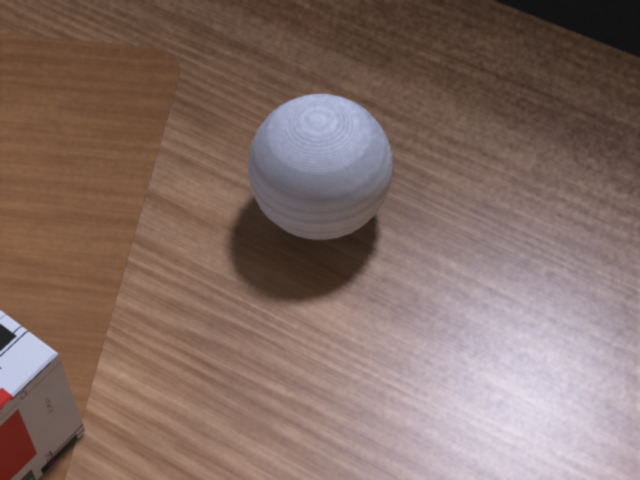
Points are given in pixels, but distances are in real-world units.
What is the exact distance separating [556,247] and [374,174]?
84 mm

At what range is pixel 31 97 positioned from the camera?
1.932 ft

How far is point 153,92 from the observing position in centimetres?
58.9

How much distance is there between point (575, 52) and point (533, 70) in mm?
22

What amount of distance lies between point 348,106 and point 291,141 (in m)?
0.028

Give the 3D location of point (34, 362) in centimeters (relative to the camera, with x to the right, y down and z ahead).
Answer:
(-9.4, 4.0, 44.5)

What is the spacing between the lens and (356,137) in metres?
0.504

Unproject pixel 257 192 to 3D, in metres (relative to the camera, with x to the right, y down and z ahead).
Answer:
(-0.024, -0.018, 0.516)

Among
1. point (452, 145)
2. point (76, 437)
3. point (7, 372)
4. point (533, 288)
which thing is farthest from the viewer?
point (452, 145)

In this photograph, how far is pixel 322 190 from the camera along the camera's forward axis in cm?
50.0

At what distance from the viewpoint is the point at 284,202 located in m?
0.506

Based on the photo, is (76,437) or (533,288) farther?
(533,288)

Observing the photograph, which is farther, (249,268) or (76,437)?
(249,268)

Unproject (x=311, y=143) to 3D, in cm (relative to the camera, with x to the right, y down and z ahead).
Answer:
(-0.3, -3.6, 49.9)

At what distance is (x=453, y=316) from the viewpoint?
51.8cm

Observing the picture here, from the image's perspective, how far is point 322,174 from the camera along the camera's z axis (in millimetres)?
498

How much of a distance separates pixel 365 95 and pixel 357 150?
89 mm

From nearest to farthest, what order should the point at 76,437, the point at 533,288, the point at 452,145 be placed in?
the point at 76,437, the point at 533,288, the point at 452,145

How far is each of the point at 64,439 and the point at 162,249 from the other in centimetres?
9.4

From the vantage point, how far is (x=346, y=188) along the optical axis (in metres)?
0.502

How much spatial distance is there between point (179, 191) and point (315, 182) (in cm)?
8.1

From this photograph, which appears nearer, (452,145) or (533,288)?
(533,288)

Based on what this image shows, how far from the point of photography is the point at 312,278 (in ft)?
1.740
